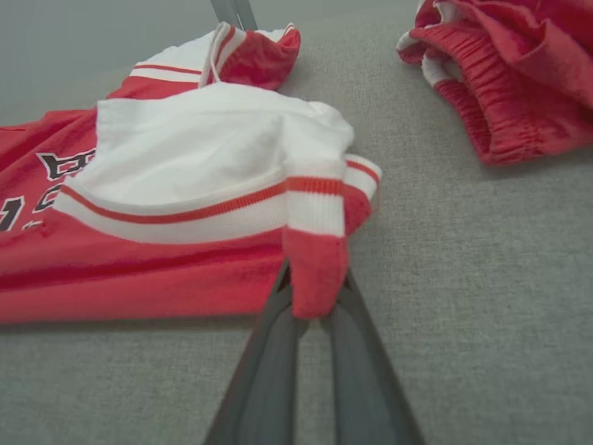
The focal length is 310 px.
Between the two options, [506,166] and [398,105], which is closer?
[506,166]

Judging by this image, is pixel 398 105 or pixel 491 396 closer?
pixel 491 396

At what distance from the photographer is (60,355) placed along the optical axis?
0.468 ft

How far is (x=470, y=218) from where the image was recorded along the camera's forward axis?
12.9cm

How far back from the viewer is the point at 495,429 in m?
0.091

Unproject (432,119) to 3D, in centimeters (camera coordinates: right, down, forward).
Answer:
(7.6, -5.7, 16.8)

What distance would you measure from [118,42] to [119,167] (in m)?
0.730

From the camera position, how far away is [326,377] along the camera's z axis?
0.109 m

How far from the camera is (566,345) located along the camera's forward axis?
97 millimetres

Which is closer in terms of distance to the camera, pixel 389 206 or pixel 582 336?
pixel 582 336

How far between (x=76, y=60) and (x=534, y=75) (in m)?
0.908

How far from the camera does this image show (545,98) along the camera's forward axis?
0.372 ft

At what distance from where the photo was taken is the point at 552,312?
10.4 centimetres

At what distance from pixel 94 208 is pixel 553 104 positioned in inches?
7.36

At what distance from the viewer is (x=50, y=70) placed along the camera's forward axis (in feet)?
2.393

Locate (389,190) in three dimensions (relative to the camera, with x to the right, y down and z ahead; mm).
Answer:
(45, -15, 147)

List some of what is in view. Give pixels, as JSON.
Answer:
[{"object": "striped sleeve", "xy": [204, 154]}]

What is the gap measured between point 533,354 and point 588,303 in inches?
1.13
